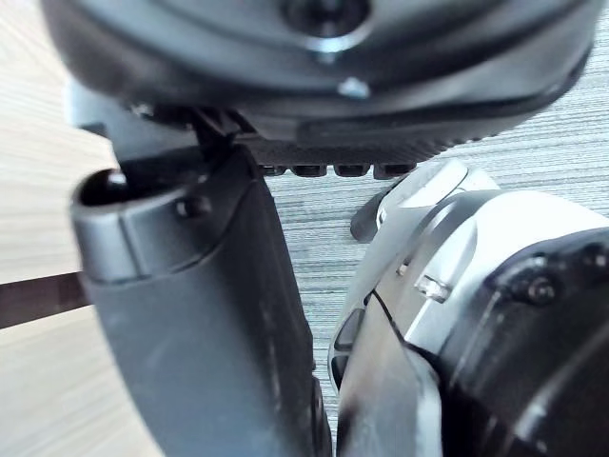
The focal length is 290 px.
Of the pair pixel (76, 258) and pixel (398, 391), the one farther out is pixel (76, 258).
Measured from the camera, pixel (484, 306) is 0.071 m away.
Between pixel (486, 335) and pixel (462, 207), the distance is 0.038 m.
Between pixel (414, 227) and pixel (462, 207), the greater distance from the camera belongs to pixel (414, 227).
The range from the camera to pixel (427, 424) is 0.066 m.
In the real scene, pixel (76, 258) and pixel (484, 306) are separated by 0.421 m, point to point.
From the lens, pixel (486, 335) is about 0.066 m away.
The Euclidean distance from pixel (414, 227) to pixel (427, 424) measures 0.078 m.
